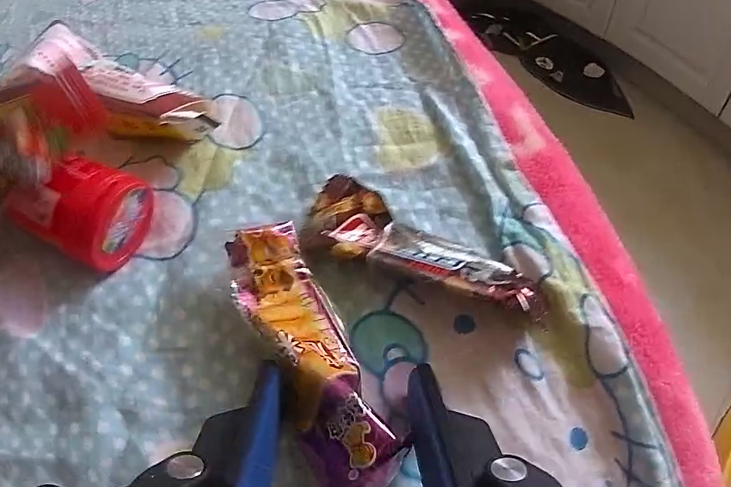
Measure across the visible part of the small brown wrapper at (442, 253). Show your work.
Physical size: about 7.8 cm
Edge pixels: (312, 205), (540, 289)
Apparent size = sqrt((540 - 312)^2 + (289 - 205)^2) = 243 px
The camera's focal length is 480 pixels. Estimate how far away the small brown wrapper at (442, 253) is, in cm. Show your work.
Depth = focal length * physical size / apparent size = 480 * 7.8 / 243 = 15.4 cm
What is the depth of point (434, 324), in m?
0.138
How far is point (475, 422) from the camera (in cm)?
9.3
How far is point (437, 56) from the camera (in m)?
0.215
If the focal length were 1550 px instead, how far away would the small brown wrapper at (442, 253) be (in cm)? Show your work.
Depth = focal length * physical size / apparent size = 1550 * 7.8 / 243 = 49.8 cm
